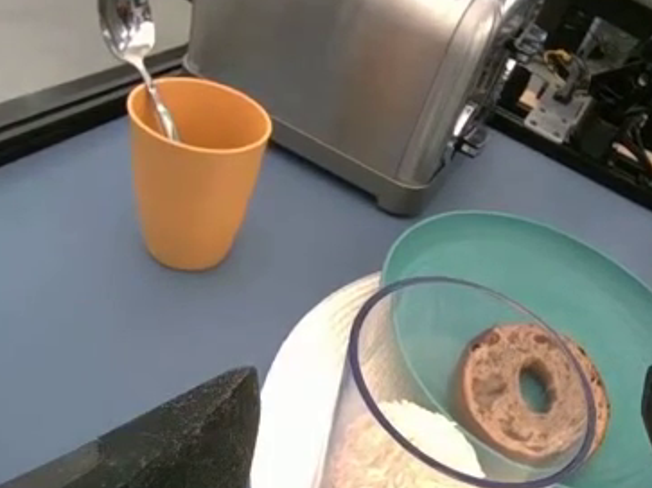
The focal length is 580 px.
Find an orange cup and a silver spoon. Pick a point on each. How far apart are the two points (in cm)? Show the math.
Orange cup: at (196, 174), depth ≈ 32.5 cm
Silver spoon: at (124, 4), depth ≈ 30.4 cm
Gap in the image plane ≈ 9.2 cm
Depth gap = 32.5 - 30.4 = 2.1 cm
Distance = sqrt(gap in the image plane^2 + depth gap^2) = sqrt(9.2^2 + 2.1^2) = 9.4 cm
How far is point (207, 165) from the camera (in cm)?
32.1
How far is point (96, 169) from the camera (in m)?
0.43
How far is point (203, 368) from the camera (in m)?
0.34
